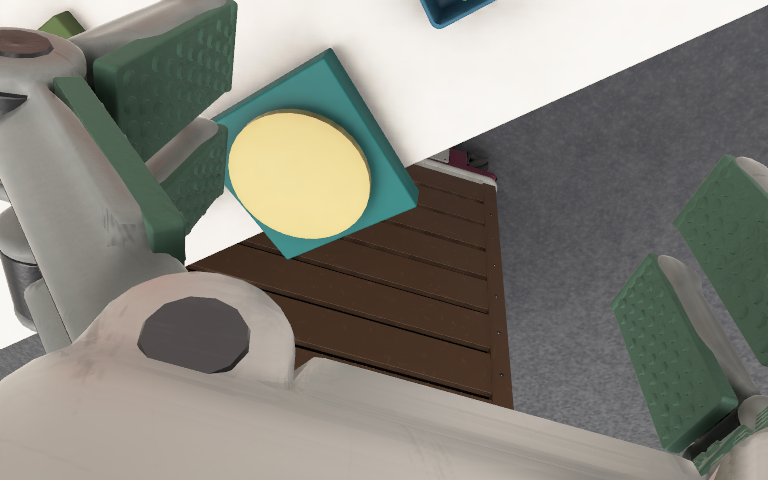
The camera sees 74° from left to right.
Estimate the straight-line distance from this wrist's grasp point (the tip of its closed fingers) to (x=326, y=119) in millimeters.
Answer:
269

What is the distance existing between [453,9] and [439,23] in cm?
2.1

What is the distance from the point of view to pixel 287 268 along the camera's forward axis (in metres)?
0.75

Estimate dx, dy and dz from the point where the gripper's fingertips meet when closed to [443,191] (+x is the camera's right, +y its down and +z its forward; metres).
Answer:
(0.105, -0.082, 0.905)

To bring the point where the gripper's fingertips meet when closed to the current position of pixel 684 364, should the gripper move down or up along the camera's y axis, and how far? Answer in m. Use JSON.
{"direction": "down", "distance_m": 0.043}

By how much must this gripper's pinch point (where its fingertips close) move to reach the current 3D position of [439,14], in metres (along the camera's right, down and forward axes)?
(0.020, -0.132, 0.208)

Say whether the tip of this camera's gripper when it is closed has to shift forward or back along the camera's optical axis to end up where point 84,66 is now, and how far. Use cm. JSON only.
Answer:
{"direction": "back", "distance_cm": 5.5}

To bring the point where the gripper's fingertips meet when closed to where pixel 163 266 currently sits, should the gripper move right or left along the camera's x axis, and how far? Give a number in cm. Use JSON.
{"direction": "left", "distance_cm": 3.9}

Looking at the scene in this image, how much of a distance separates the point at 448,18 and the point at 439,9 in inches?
1.30

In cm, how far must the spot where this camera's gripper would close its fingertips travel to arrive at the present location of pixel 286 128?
27.3

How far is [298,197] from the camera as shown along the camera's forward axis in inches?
16.20

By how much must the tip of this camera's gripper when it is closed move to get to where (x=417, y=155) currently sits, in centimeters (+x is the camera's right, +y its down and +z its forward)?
(1.1, -5.4, 29.6)

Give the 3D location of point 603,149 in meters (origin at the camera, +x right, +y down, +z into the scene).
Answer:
(0.509, -0.210, 1.176)

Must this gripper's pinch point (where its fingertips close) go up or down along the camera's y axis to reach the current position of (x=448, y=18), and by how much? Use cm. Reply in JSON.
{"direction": "up", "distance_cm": 12.2}

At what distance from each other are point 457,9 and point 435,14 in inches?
0.56

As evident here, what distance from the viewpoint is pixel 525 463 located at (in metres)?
0.04

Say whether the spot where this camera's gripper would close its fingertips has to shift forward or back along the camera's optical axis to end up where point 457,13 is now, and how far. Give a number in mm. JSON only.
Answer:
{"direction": "forward", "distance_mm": 188}

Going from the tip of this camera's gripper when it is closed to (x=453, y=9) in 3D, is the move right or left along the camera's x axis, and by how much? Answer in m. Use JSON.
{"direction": "right", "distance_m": 0.029}

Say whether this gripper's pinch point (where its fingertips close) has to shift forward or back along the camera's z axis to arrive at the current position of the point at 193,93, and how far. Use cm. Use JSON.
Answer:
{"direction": "back", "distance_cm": 2.8}

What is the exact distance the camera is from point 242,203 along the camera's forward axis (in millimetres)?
430
